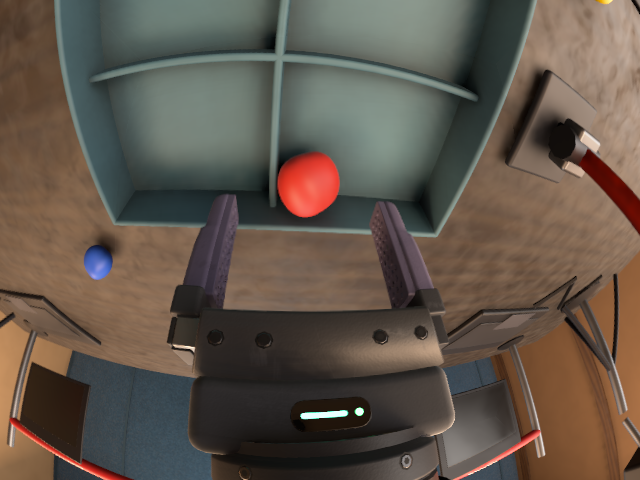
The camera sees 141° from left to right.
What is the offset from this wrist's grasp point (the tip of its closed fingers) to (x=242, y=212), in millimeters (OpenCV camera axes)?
(-49, -4, 51)

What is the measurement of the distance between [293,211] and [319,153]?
4.1 centimetres

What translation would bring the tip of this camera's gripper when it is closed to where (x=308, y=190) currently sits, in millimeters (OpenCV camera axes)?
(0, -14, 25)

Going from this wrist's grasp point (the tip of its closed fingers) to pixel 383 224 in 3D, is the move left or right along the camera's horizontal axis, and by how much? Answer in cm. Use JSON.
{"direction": "right", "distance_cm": 3.6}

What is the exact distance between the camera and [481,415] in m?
0.50

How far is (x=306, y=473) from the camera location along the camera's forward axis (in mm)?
34

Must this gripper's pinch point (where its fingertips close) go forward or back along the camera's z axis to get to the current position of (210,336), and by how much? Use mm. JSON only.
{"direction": "back", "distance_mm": 69}

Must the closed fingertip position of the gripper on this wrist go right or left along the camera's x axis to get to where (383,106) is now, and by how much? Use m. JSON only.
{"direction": "right", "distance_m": 0.049}

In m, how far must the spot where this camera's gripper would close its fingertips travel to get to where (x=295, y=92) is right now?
0.08

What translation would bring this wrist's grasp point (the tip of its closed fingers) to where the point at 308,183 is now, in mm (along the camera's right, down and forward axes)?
(0, -18, 24)

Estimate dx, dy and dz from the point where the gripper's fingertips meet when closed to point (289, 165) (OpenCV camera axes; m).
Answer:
(-0.012, -0.030, 0.025)

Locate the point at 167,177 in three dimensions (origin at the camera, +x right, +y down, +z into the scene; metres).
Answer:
(-0.122, -0.050, 0.180)

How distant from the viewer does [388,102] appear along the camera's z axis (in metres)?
0.15

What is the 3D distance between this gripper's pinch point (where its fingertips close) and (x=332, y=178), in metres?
0.04

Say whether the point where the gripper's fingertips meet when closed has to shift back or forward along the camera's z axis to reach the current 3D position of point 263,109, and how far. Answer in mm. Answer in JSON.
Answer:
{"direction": "forward", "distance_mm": 22}

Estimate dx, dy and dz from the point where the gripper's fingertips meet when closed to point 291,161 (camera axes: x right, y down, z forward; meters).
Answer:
(-0.011, -0.033, 0.025)

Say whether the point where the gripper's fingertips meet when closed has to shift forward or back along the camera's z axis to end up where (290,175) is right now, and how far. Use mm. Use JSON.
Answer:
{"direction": "forward", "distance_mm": 24}

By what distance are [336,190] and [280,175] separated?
0.123 ft

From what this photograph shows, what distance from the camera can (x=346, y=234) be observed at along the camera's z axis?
25.8 centimetres

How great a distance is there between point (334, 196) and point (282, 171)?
0.04 meters
